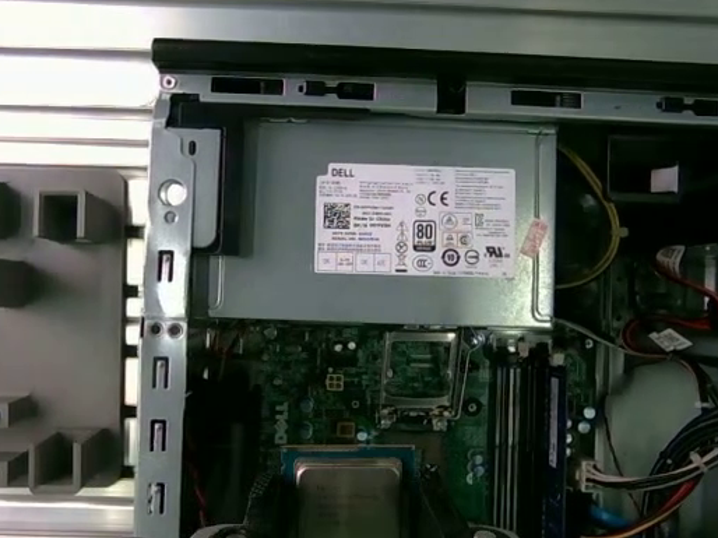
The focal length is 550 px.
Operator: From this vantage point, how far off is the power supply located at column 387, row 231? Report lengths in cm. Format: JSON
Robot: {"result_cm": 21.3}
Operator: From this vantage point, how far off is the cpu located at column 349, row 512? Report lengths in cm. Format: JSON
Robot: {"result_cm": 15.0}
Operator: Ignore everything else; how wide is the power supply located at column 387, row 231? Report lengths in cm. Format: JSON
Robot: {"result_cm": 7.9}
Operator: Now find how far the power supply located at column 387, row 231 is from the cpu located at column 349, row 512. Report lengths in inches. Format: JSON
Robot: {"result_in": 4.1}
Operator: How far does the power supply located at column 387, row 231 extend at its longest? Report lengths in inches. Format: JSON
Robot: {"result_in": 4.8}
